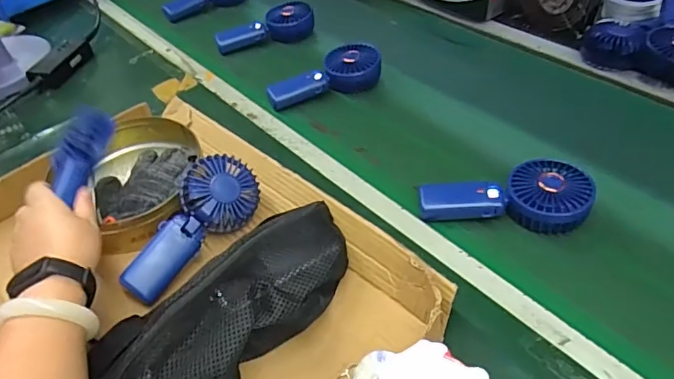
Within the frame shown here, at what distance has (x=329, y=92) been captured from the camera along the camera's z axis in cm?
76.8

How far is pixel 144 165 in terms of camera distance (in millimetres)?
641

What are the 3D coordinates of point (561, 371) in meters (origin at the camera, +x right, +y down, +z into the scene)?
(0.192, 0.156, 0.439)

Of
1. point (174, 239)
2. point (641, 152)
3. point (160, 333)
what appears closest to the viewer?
point (160, 333)

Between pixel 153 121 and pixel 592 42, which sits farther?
pixel 592 42

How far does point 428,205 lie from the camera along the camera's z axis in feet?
1.875

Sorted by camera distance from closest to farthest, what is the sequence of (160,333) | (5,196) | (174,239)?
(160,333), (174,239), (5,196)

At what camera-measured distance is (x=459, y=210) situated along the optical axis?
1.865ft

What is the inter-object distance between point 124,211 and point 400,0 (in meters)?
0.692

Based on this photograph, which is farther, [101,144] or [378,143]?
[378,143]

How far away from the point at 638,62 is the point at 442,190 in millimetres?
388

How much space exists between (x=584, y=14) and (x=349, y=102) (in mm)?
401

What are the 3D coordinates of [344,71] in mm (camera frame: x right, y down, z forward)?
(11, -179, 762)

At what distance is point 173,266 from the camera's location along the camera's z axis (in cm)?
52.5

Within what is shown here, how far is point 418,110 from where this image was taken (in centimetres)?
73.6

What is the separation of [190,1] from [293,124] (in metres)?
0.457

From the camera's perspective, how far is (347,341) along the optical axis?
476 mm

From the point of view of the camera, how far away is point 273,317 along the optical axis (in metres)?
0.436

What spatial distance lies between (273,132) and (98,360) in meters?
0.374

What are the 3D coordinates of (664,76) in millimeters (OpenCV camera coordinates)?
(458, -158, 721)

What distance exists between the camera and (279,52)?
2.984ft

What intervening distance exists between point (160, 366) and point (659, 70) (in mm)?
739

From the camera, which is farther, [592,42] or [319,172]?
[592,42]
